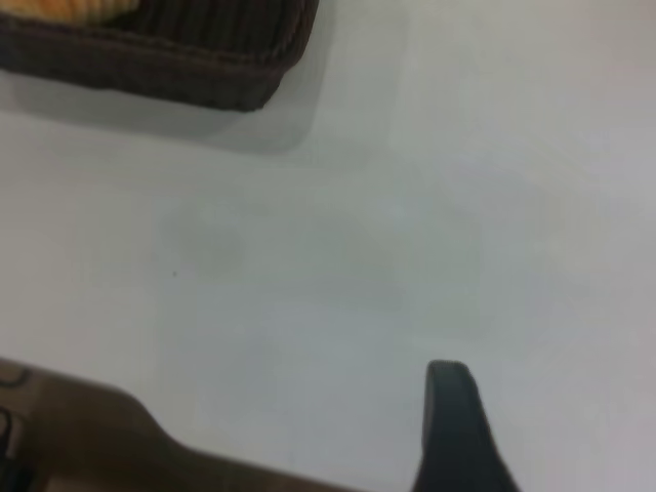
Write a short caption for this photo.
Dark basket on a white tabletop
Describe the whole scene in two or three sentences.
A mostly bare white surface fills the view, with a dark woven basket holding something yellowish-orange in the upper left corner. A dark gripper finger reaches in from the bottom edge, and a brownish area with some dark shapes lies past the surface's edge at the lower left.
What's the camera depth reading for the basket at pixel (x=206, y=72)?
Estimated at 0.433 meters.
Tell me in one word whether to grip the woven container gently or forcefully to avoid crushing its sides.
Gently
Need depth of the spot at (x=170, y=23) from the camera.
Somewhere near 0.544 meters.
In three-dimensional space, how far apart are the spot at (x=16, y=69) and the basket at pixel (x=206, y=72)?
It's about 0.187 meters.
